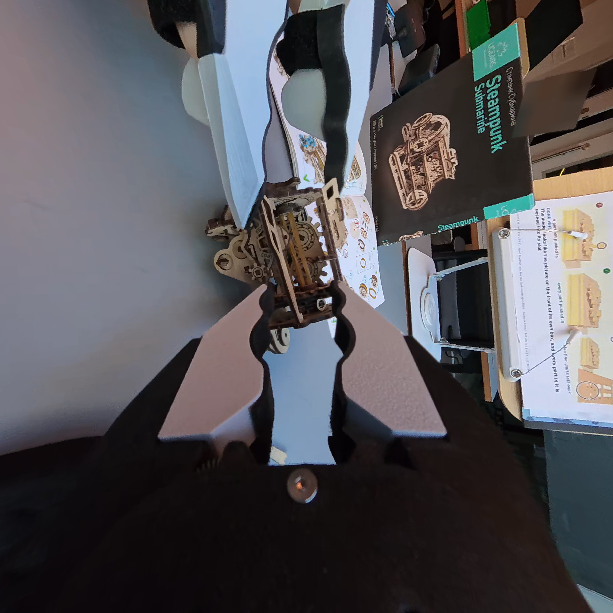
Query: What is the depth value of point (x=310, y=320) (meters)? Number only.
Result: 0.148
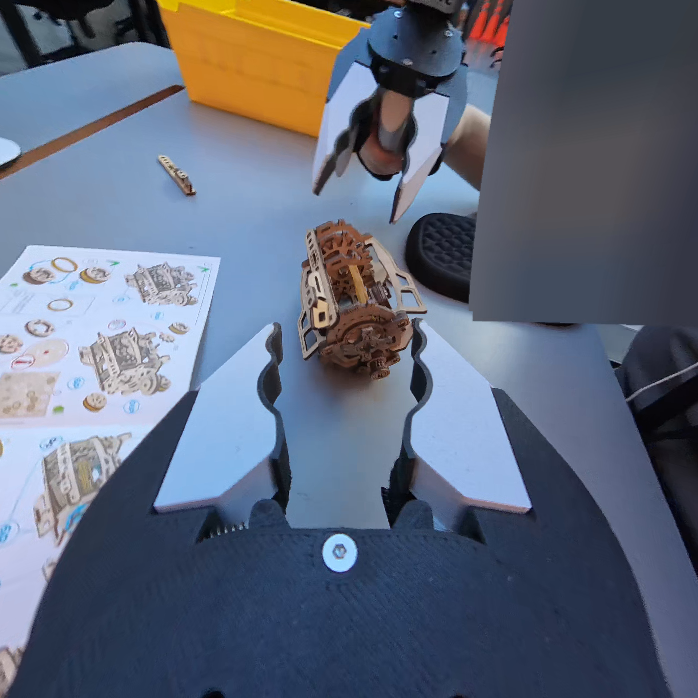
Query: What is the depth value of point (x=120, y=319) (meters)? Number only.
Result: 0.203
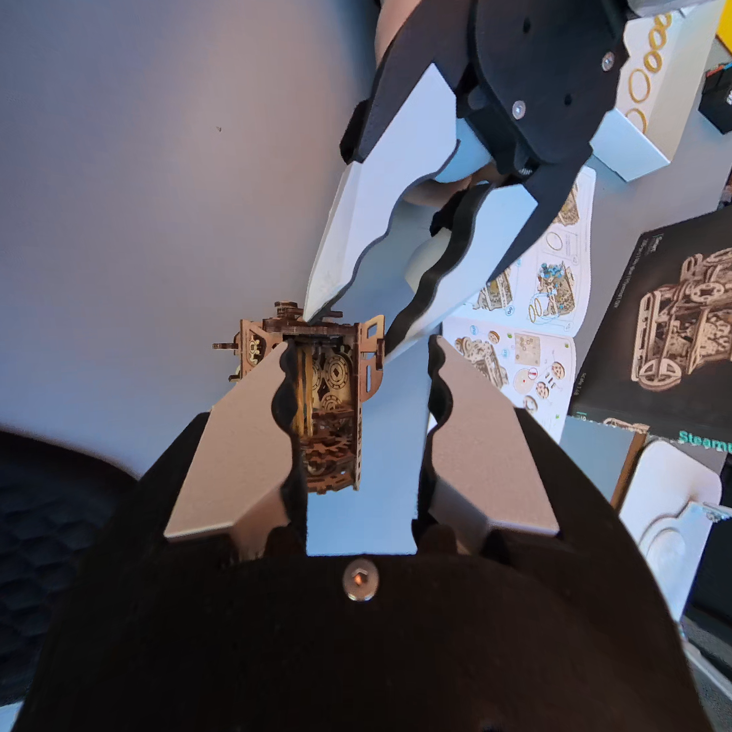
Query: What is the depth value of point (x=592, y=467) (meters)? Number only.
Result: 0.305
